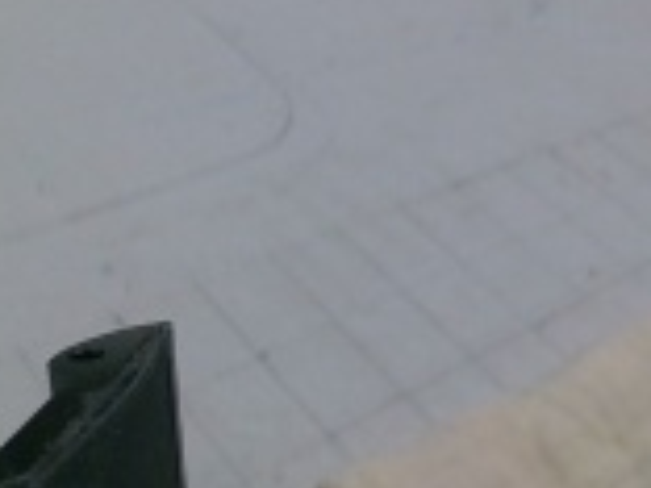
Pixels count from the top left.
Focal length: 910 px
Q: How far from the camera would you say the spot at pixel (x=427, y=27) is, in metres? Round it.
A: Maybe 0.31 metres.
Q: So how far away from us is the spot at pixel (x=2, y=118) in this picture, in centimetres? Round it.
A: Estimated at 24 centimetres.
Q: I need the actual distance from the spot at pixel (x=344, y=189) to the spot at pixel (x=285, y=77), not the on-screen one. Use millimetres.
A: Around 53 millimetres.
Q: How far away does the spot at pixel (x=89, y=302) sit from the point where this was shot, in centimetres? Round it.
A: 19 centimetres, roughly.
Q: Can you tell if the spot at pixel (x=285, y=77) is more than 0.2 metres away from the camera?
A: Yep.
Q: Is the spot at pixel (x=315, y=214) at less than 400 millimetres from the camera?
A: Yep.
